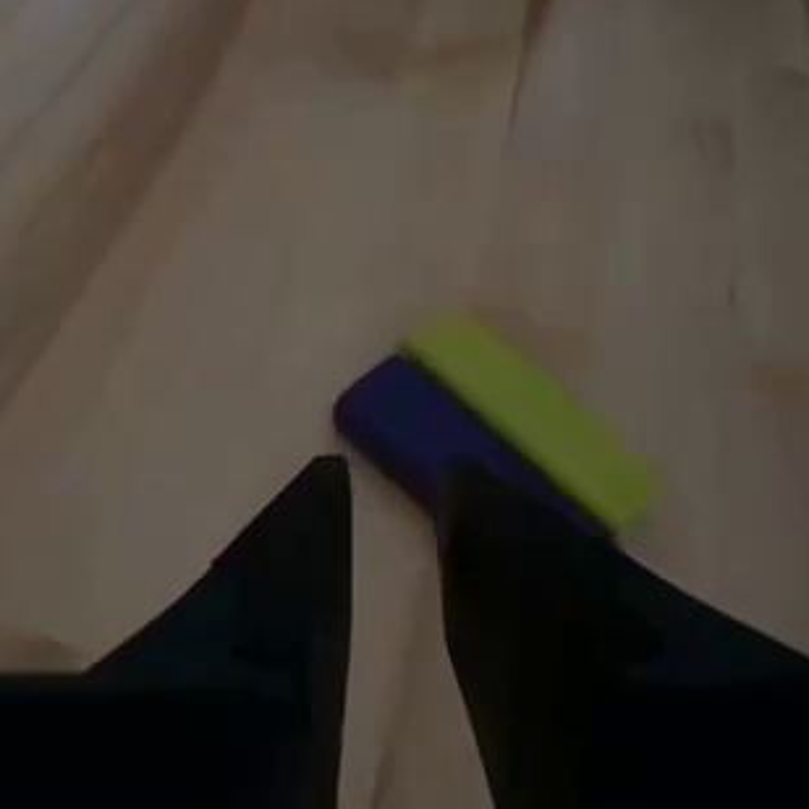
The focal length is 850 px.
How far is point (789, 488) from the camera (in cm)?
24.1
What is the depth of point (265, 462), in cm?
22.1
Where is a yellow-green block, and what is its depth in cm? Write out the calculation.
Pixel: (530, 412)
Edge pixels: (428, 325), (643, 509)
Size in the image = √((643 − 428)² + (509 − 325)²) = 283 px
Physical size ≈ 7.4 cm
Depth = focal length × physical size ÷ size in the image = 850 × 7.4 ÷ 283 = 22.2 cm
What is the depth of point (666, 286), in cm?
28.7
